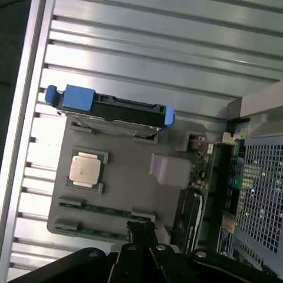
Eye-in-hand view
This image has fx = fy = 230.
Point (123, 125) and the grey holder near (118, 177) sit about 14.6 cm from each other.
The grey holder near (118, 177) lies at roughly 35.5 cm from the camera.
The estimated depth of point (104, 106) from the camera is 21.3 cm.
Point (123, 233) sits 35.2 cm from the camera.
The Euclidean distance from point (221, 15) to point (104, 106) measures 29.8 cm.
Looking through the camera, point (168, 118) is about 20.8 cm away.
